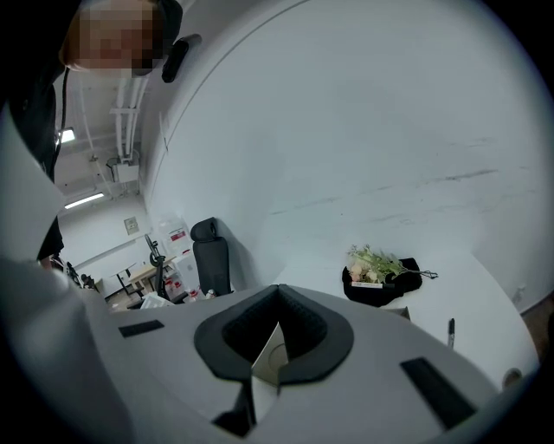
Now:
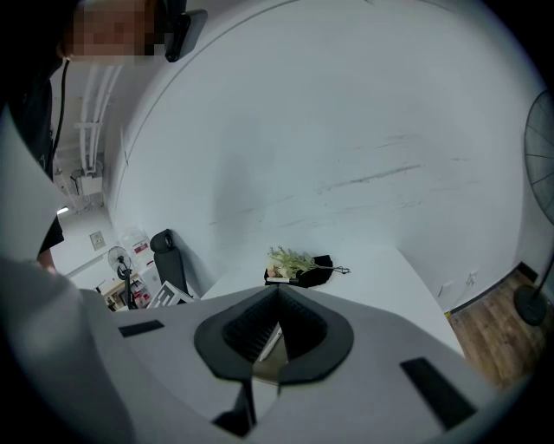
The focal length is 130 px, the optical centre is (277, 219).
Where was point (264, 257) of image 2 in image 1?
[340, 256]
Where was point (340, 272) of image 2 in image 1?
[429, 277]
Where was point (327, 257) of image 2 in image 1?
[412, 259]
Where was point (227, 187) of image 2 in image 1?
[303, 171]
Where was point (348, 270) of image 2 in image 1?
[436, 275]
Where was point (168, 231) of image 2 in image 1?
[213, 219]
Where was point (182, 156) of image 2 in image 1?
[240, 135]
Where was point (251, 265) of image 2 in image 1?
[319, 264]
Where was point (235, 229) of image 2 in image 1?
[305, 221]
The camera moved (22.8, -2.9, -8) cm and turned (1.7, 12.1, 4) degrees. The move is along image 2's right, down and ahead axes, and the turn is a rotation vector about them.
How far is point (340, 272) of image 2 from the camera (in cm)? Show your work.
In image 1: (429, 277)
Lens distortion: too large to triangulate
Depth by eye ≈ 45.7 cm
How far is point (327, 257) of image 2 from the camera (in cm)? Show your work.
In image 1: (412, 259)
Lens distortion: too large to triangulate
Depth by eye ≈ 53.8 cm
